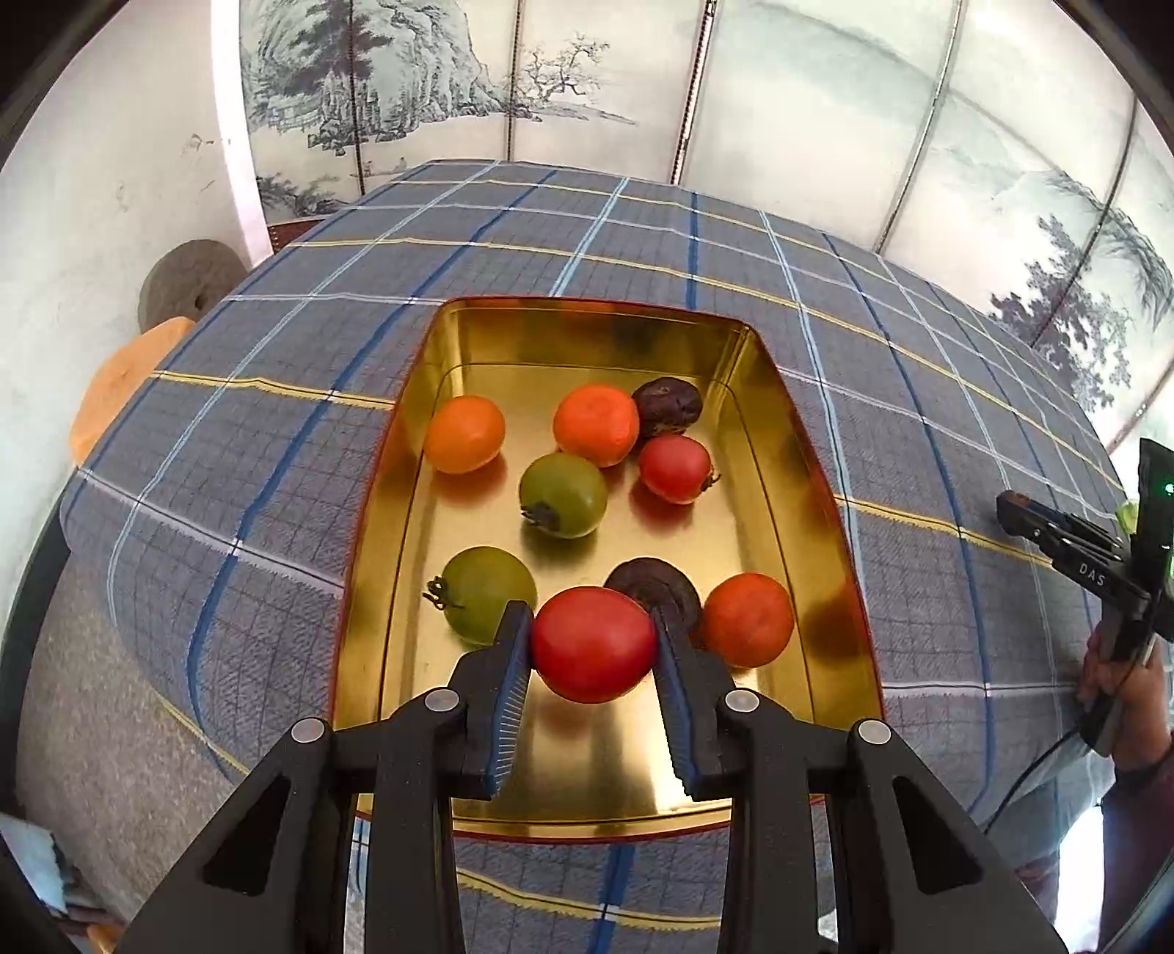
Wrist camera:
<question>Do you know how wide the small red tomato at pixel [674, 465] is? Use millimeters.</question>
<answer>About 31 mm.</answer>
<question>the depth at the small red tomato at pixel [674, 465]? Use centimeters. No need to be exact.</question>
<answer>It's 20 cm away.</answer>
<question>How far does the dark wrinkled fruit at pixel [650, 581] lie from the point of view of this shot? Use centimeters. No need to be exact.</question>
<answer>The dark wrinkled fruit at pixel [650, 581] sits about 16 cm away.</answer>
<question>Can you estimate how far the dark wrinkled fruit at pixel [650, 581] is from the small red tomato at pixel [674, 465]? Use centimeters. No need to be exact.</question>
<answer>Roughly 6 cm.</answer>
